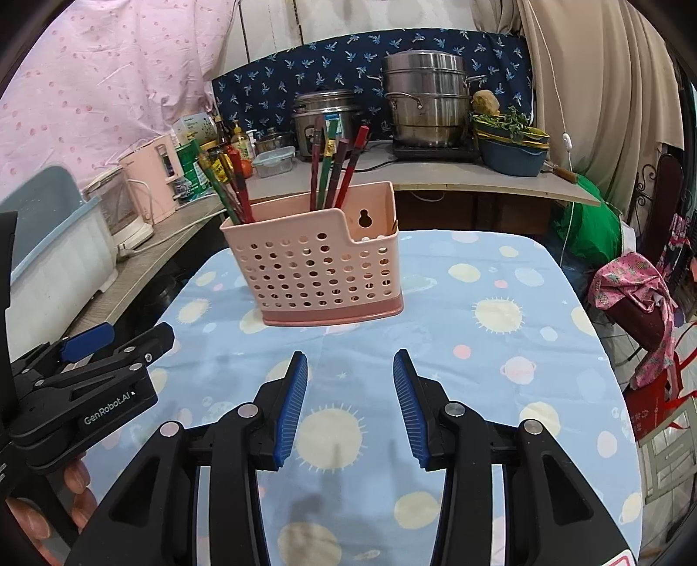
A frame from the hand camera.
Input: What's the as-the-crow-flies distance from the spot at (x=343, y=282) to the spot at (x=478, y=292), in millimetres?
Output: Approx. 181 millimetres.
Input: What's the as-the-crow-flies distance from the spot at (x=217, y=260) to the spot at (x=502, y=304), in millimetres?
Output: Approx. 527 millimetres.
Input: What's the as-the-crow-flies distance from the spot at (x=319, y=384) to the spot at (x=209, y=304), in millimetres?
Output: Approx. 254 millimetres.
